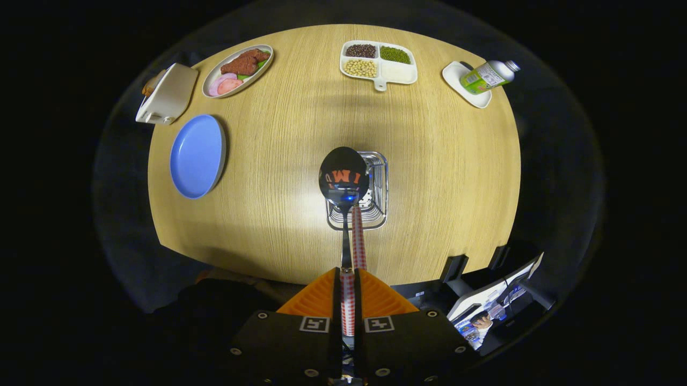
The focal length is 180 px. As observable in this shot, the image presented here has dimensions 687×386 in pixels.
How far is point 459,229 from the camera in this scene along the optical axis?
0.319 metres

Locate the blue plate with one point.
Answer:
[196, 155]

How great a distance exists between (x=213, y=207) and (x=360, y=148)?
34.2 centimetres

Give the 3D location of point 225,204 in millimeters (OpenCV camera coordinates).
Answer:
(-258, 11, 306)

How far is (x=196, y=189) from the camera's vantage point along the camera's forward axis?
0.940 ft

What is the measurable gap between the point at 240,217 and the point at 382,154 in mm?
310

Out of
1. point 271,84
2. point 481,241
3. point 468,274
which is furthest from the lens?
point 468,274

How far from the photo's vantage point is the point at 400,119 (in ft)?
0.911

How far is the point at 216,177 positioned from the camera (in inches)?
10.44

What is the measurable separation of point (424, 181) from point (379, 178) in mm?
88

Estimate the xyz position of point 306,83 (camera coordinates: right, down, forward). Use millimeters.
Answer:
(-80, -257, 260)

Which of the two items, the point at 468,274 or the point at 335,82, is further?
the point at 468,274

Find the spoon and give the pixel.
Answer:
(344,177)

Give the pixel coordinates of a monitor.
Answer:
(511, 321)

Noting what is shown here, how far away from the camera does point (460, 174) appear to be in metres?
0.297

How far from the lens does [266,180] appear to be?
0.298 m

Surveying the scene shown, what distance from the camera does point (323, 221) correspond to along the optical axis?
1.029 ft

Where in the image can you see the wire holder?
[374,188]

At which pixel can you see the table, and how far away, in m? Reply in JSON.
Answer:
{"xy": [450, 171], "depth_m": 0.296}

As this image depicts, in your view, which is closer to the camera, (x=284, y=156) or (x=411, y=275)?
(x=284, y=156)

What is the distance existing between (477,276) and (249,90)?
1.119 m

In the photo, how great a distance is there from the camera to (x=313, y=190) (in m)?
0.303
